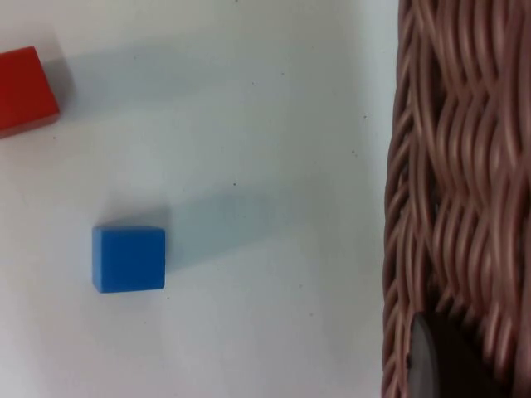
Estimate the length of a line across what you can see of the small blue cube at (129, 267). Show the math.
True span ≈ 3.0 cm
Edges: (129, 225), (129, 291)
Span in pixels = 291 - 225 = 66 px
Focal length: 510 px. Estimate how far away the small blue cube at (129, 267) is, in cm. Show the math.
Distance from the camera = focal length · true span / span in pixels = 510 · 3.0 / 66 = 23.2 cm
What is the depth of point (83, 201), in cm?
25.0
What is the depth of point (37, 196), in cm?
24.1
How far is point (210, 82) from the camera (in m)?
0.279
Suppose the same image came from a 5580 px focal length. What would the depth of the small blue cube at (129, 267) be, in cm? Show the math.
Distance from the camera = focal length · true span / span in pixels = 5580 · 3.0 / 66 = 253.6 cm
